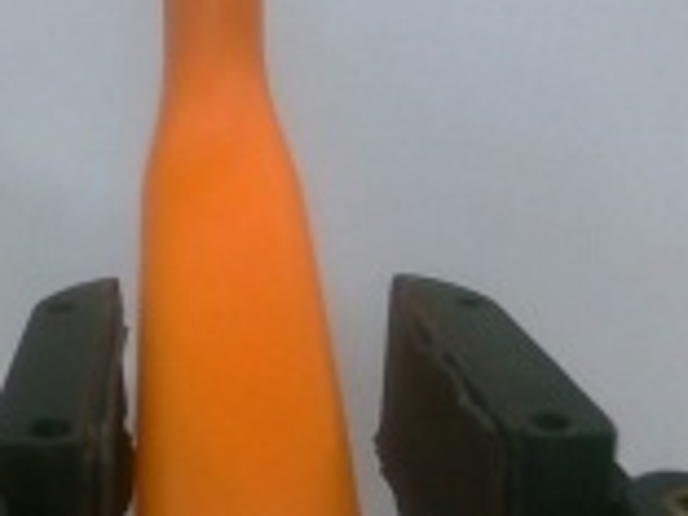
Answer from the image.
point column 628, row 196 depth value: 25.3 centimetres
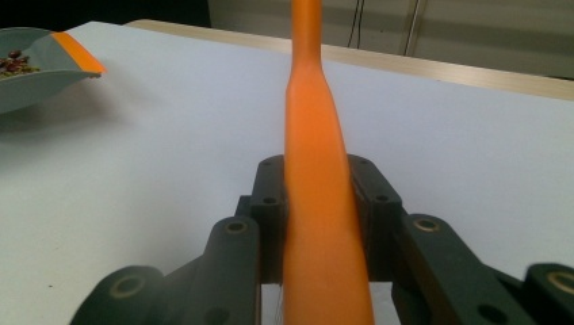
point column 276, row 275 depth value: 8.1 centimetres
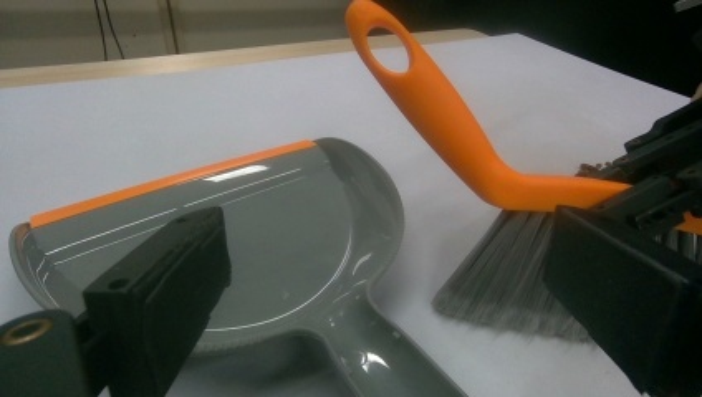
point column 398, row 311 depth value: 17.9 centimetres
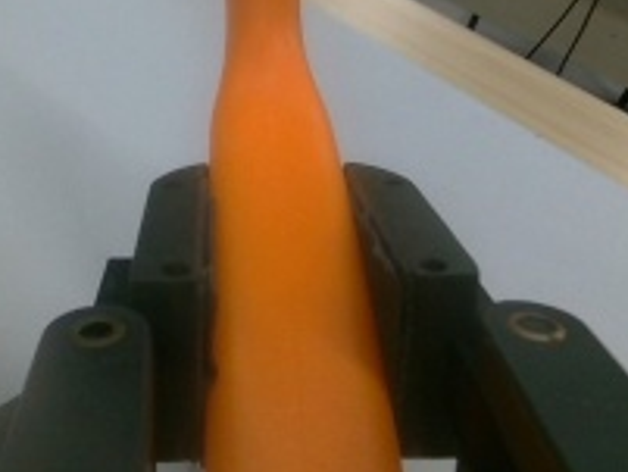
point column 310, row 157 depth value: 11.4 centimetres
